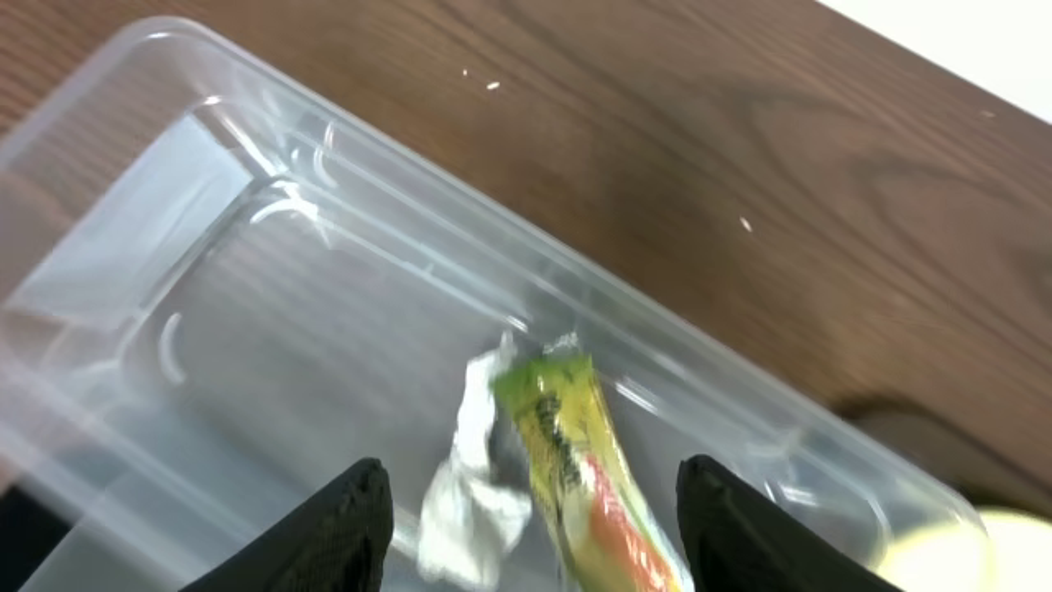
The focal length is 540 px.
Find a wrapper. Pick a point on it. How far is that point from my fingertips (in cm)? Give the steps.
Where the fingertips would meet: at (524, 485), depth ≈ 9.5 cm
Wrapper: at (612, 541), depth ≈ 22.3 cm
Forward = object depth - fingertip depth = 22.3 - 9.5 = 12.8 cm
Right of the fingertips ≈ 3.6 cm
Down from the fingertips ≈ 6.9 cm
Distance = √(forward² + right² + down²) = √(12.8² + 3.6² + 6.9²) = 15.0 cm
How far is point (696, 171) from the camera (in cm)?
29.7
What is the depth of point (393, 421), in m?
0.246
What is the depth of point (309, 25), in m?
0.297
